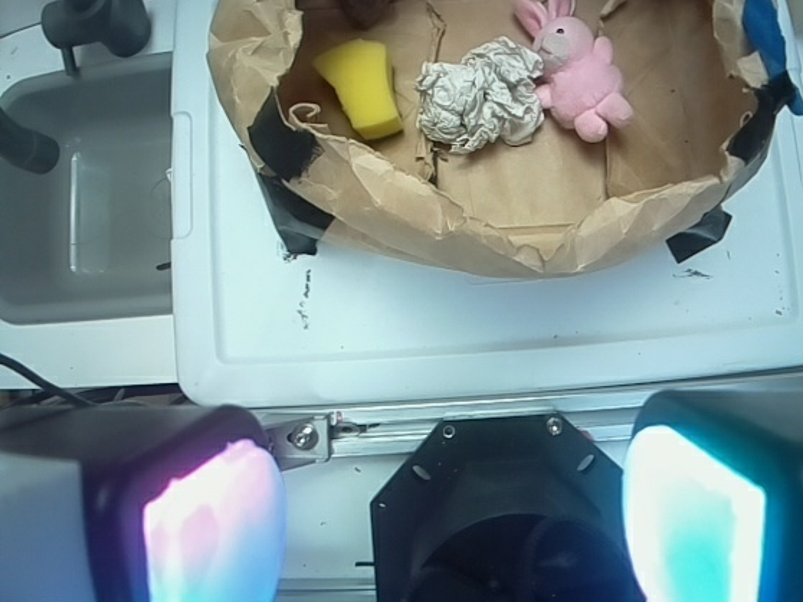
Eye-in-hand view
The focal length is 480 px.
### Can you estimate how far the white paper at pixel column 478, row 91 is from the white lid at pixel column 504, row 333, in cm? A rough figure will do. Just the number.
14

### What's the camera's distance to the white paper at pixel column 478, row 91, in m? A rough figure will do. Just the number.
0.25

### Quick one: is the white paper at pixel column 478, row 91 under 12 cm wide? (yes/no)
yes

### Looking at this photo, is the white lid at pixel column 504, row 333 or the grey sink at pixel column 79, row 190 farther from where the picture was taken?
grey sink

